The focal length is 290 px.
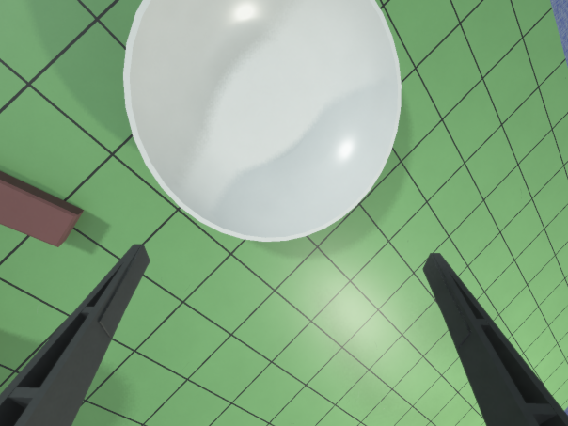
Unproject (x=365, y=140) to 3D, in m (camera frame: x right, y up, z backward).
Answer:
(0.063, 0.056, -0.231)

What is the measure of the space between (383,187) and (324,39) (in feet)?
0.445

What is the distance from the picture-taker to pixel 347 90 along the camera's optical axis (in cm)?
22.8

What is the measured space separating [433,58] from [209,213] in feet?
0.769

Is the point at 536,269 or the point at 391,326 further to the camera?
the point at 536,269

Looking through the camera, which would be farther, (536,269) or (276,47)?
(536,269)

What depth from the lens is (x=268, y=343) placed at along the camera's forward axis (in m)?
0.283

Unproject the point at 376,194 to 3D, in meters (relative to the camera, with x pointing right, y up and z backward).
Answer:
(0.088, 0.018, -0.278)

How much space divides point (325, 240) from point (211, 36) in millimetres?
182

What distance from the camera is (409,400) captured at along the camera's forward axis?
37.7 centimetres

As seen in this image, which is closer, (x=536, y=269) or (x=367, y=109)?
(x=367, y=109)

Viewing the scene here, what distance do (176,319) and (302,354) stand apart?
13.4cm

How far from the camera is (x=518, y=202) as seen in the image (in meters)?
0.345

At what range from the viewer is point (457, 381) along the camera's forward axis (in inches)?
15.75

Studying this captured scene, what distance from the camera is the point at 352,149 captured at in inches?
9.26

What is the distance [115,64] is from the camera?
191mm

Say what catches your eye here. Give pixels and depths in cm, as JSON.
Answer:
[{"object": "bowl", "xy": [262, 95], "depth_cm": 22.0}, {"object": "block", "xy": [8, 200], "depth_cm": 17.7}]

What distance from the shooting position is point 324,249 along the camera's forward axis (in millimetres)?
276
